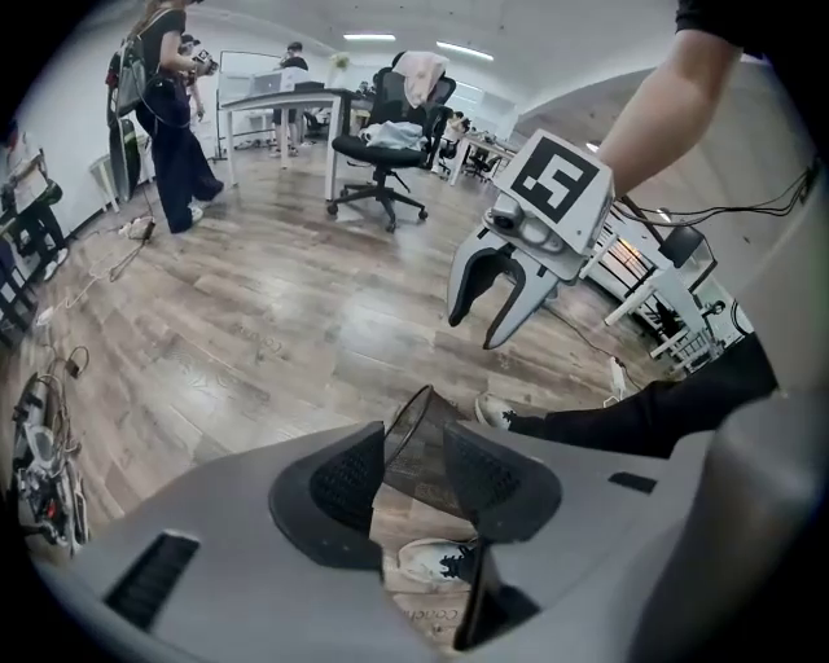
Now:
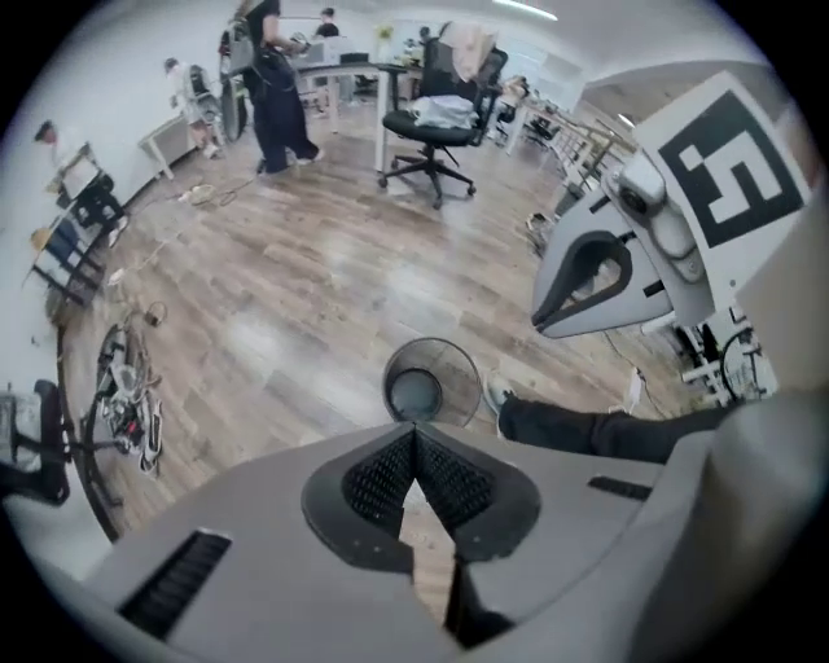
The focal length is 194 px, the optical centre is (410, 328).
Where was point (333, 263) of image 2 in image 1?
[275, 292]
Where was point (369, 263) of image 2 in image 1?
[319, 289]
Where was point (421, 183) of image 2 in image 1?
[372, 209]
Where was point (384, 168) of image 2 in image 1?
[333, 197]
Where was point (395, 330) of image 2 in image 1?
[357, 364]
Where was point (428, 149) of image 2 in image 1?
[378, 175]
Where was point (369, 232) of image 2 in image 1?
[317, 256]
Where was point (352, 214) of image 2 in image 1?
[298, 239]
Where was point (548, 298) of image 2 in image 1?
moved
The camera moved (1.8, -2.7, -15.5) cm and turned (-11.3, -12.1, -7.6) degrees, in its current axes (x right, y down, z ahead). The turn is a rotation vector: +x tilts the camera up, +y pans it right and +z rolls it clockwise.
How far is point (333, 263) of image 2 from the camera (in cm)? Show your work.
Match in image 1: (275, 292)
Lens distortion: too large to triangulate
Depth by eye: about 84.9 cm
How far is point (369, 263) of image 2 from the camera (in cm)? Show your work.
Match in image 1: (319, 289)
Lens distortion: small
Corrected for the turn = (319, 289) rotated by (11.3, 12.1, 7.6) degrees = (369, 242)
Disparity in y = 242 - 263 = -21 px
Pixels from centre = 242 - 328 = -86 px
Depth = (focal length * move down - pixels from centre * move ahead) / disparity = (194 * (-2.7) - (-86) * (-15.5)) / (-21) = (-523.8 - 1333) / (-21) = -1856.8 / (-21) = 88.4 cm
